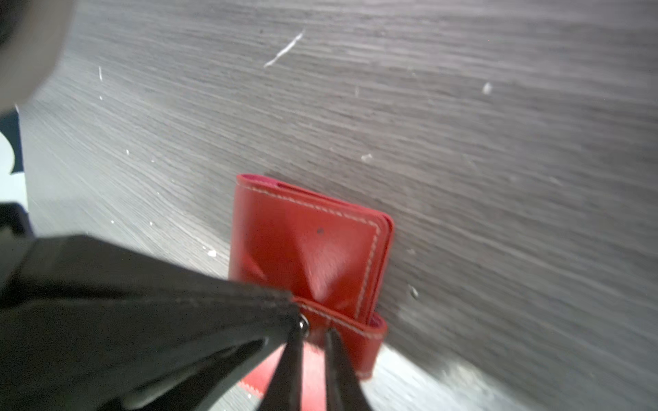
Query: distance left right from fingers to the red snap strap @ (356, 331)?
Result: 0.5 inches right, more or less.
